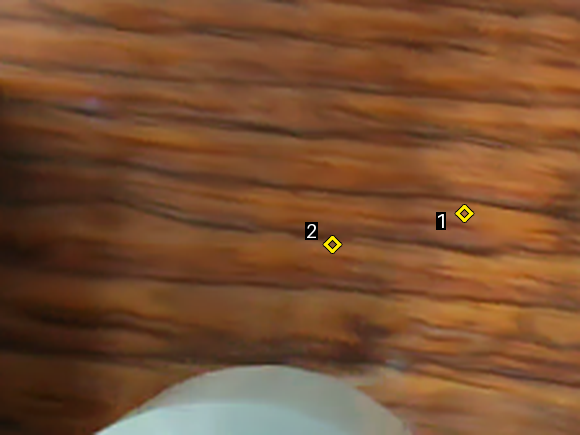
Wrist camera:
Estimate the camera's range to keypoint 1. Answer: 506 mm
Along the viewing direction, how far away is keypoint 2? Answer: 513 mm
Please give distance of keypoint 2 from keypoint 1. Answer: 59 mm
